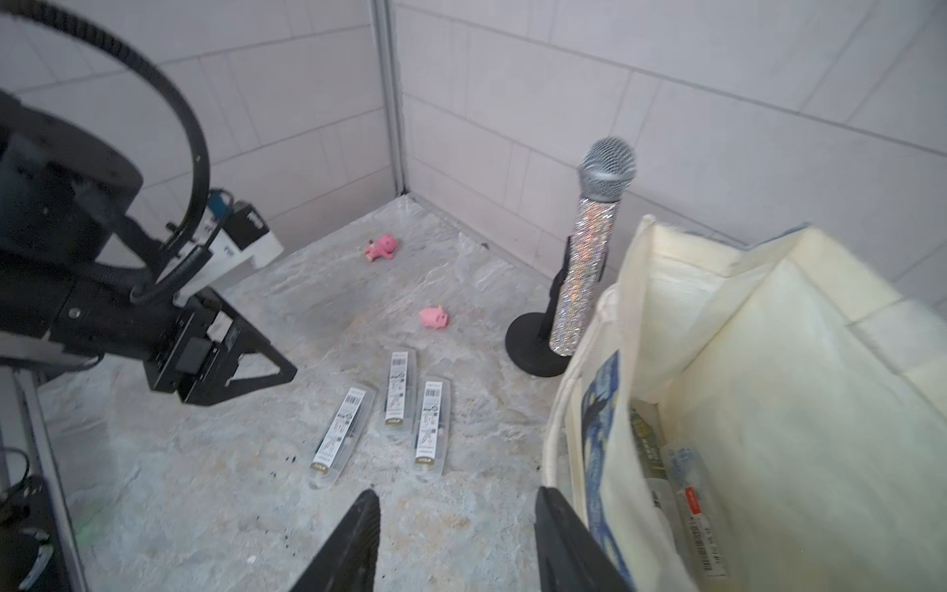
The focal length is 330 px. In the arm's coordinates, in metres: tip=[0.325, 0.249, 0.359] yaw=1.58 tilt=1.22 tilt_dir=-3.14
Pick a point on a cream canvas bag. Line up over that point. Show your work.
Cream canvas bag: pixel (743, 358)
Going straight down, the gripper lands: below the image
Gap right in the image ≈ 0.282 m
Gap up in the image ≈ 0.166 m
Image right, in the arm's axes = (cos(yaw), sin(yaw)) = (cos(1.58), sin(1.58)) = (-0.009, 1.000)
Image up, in the arm's axes = (-sin(yaw), cos(yaw)) = (-1.000, -0.009)
Move = gap right × image right + gap up × image up = 0.282 × (-0.009, 1.000) + 0.166 × (-1.000, -0.009) = (-0.169, 0.281) m
Goal = tip + move = (0.325, 0.249) + (-0.169, 0.281) = (0.156, 0.530) m
Length of the move = √((-0.169)² + 0.281²) = 0.328 m
Already lined up (within 0.02 m)? 0.328 ≥ 0.02, so no
